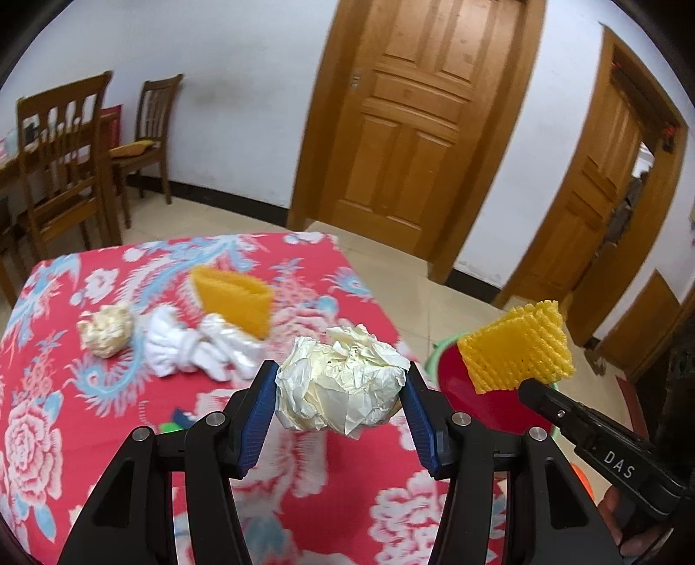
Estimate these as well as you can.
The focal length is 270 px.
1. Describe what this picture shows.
A black gripper holds a crumpled cream-colored ball in front of a table with several crumpled and soft items on it, while a second gripper on the right holds a yellow textured piece over a round tub.
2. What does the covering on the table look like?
It is a red or pink cloth with a white and blue floral pattern.
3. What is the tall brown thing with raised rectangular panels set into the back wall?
A wooden door
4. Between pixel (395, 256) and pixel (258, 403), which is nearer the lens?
Pixel (258, 403).
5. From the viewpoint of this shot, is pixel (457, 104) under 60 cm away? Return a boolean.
False
